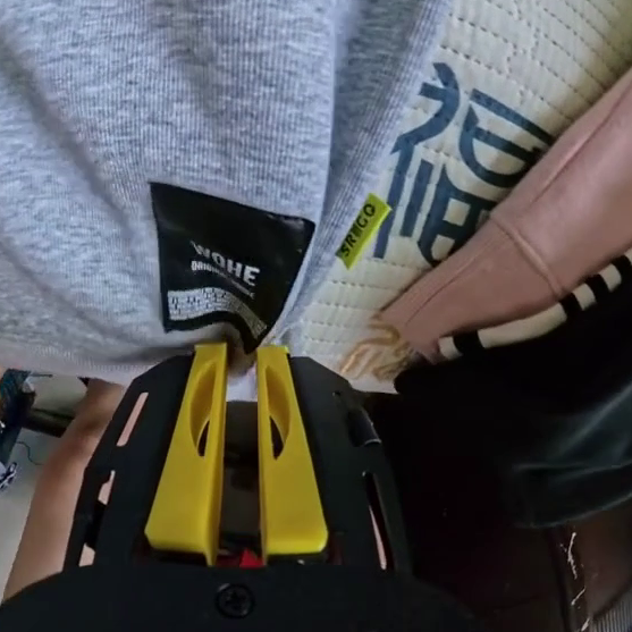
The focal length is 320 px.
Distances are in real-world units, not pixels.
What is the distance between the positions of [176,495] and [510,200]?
174 millimetres

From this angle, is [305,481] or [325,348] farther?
[325,348]

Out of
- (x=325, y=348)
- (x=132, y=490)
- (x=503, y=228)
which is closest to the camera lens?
(x=132, y=490)

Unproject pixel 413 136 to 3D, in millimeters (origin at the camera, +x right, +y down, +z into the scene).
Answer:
(46, -78, 129)

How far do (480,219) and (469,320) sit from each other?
0.05 m

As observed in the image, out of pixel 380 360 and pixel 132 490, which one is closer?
pixel 132 490

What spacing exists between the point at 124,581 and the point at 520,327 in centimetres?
18.6

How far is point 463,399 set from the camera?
17.6cm

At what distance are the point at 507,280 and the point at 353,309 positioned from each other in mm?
85

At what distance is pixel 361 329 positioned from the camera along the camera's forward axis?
197mm

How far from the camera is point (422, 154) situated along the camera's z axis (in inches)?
5.26

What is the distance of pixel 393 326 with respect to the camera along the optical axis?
7.40 inches

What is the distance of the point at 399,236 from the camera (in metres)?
0.16

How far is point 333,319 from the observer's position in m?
0.19

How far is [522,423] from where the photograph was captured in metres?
0.14

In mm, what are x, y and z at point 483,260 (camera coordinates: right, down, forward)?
(84, -28, 149)

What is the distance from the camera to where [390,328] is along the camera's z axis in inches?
7.74

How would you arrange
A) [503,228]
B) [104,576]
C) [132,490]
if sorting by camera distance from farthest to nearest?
1. [503,228]
2. [132,490]
3. [104,576]

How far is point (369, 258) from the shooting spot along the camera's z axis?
0.16 m

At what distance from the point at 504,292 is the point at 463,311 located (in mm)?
25

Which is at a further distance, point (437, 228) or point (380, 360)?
point (380, 360)

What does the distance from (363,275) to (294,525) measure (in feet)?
0.44

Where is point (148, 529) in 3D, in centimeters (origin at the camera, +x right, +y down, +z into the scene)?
(-3.3, 4.4, 5.0)
